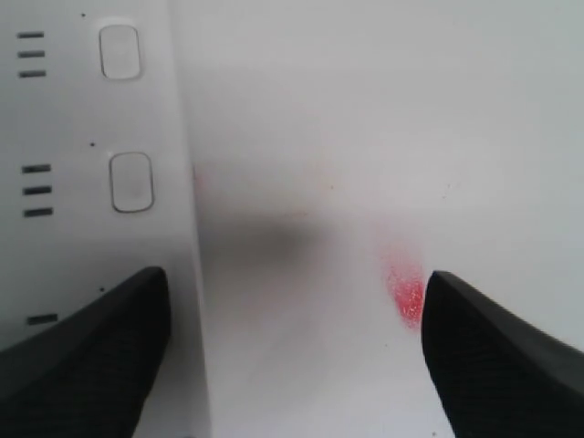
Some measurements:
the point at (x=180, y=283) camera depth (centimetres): 12.7
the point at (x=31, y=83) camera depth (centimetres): 12.9
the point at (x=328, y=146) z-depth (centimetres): 17.2
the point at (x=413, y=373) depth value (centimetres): 16.3
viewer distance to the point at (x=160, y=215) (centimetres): 12.8
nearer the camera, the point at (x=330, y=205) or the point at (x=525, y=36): point at (x=330, y=205)
